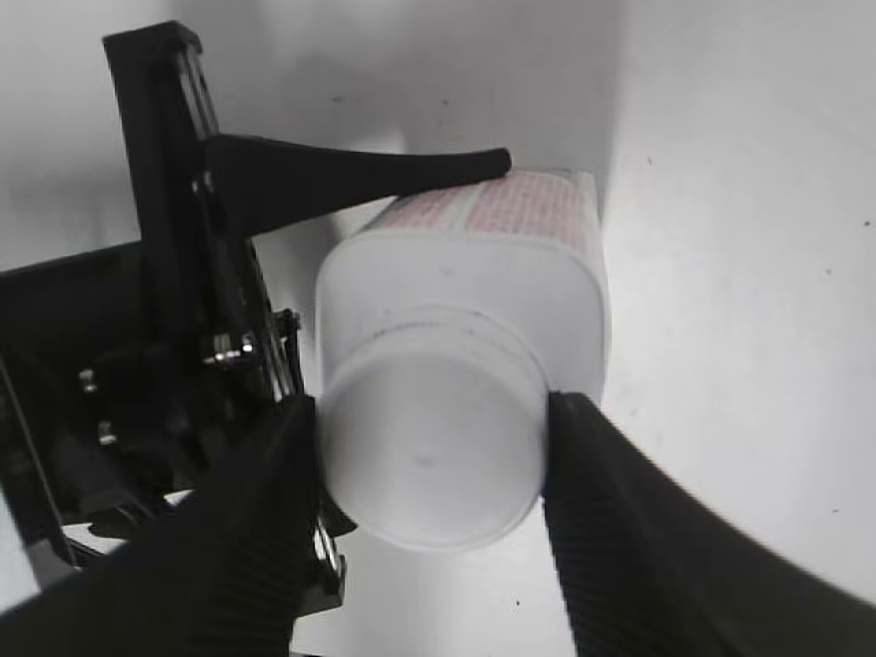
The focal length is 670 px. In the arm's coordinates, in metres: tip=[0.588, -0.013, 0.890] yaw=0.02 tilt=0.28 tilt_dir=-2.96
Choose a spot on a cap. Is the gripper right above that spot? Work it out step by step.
Cap: at (431, 459)
Going straight down, the gripper lands at: (434, 444)
Offset right in the image ≈ 0.003 m
Offset up in the image ≈ 0.010 m (measured in the arm's xy plane; from this camera angle, the point appears below the landing spot)
Image right, in the arm's axes = (cos(yaw), sin(yaw)) = (cos(0.02), sin(0.02)) = (1.000, 0.020)
Image up, in the arm's axes = (-sin(yaw), cos(yaw)) = (-0.020, 1.000)
Move = offset right × image right + offset up × image up = 0.003 × (1.000, 0.020) + 0.010 × (-0.020, 1.000) = (0.003, 0.010) m
Target = tip + move = (0.588, -0.013) + (0.003, 0.010) = (0.591, -0.003) m
Distance to move = √(0.003² + 0.010²) = 0.010 m
Lined up (within 0.02 m)? 0.010 < 0.02, so yes
